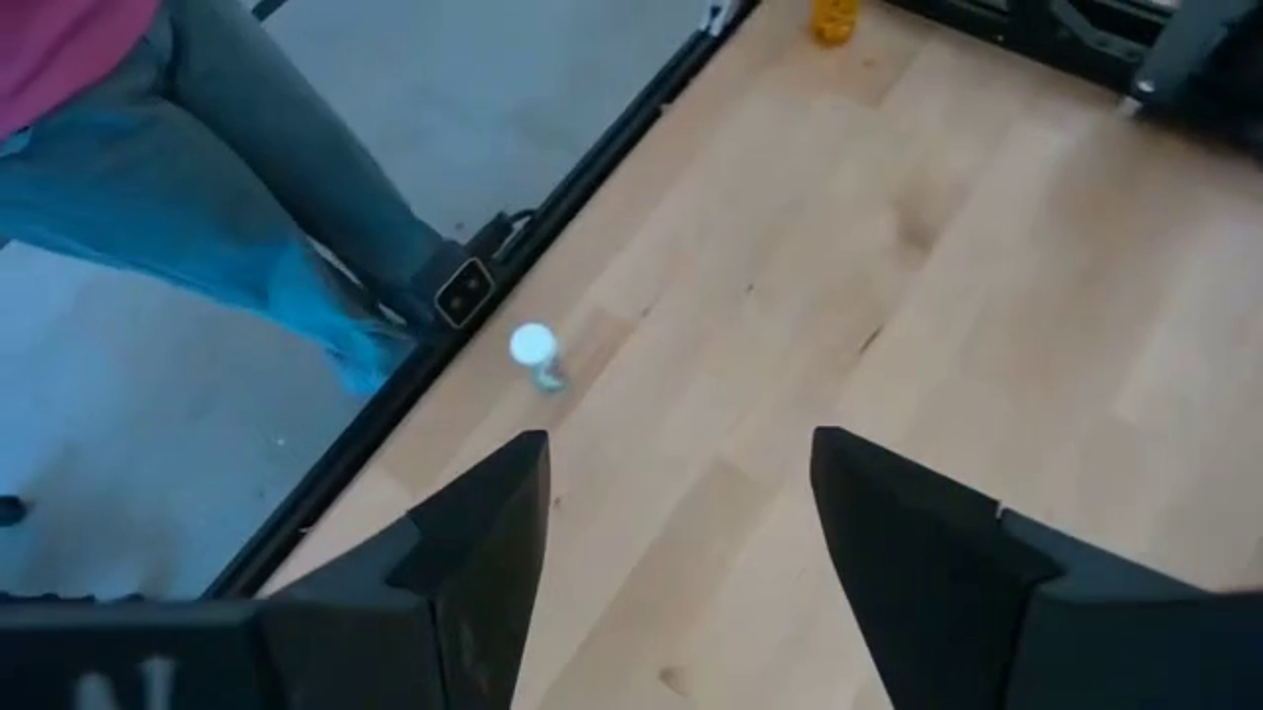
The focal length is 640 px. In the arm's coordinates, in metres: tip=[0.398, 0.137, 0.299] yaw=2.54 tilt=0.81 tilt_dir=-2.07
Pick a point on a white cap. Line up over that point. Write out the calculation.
White cap: at (533, 346)
Spot straight below the gripper: (701, 597)
Gap right in the picture ~ -0.095 m
Gap up in the picture ~ 0.140 m
Picture right, in the arm's axes = (cos(yaw), sin(yaw)) = (cos(2.54), sin(2.54)) = (-0.824, 0.566)
Picture up, in the arm's axes = (-sin(yaw), cos(yaw)) = (-0.566, -0.824)
Move = gap right * picture right + gap up * picture up = -0.095 * (-0.824, 0.566) + 0.140 * (-0.566, -0.824) = (-0.001, -0.169) m
Goal = tip + move = (0.398, 0.137) + (-0.001, -0.169) = (0.397, -0.032) m
Length of the move = sqrt((-0.001)**2 + (-0.169)**2) = 0.169 m
Lined up before moving (within 0.02 m)? 0.169 >= 0.02, so no
